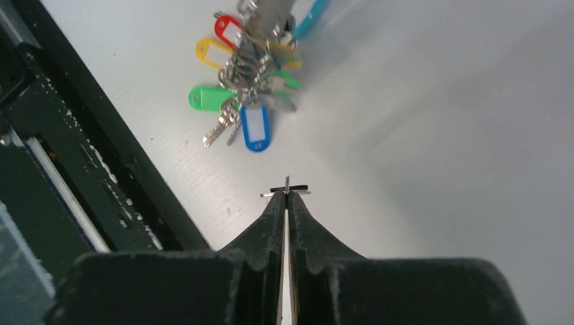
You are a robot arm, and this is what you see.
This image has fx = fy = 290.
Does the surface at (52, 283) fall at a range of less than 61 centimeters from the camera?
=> yep
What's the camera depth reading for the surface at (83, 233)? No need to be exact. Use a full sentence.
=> The range from the camera to the surface at (83, 233) is 29 centimeters.
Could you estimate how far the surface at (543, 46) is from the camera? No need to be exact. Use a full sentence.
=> The surface at (543, 46) appears at a camera distance of 23 centimeters.
